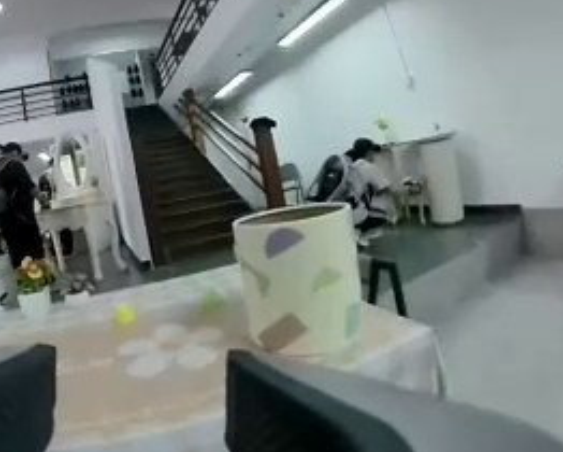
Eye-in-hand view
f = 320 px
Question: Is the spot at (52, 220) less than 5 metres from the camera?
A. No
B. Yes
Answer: B

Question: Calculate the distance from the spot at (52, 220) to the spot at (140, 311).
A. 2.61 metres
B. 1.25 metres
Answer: A

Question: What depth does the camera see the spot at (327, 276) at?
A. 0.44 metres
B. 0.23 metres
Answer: A

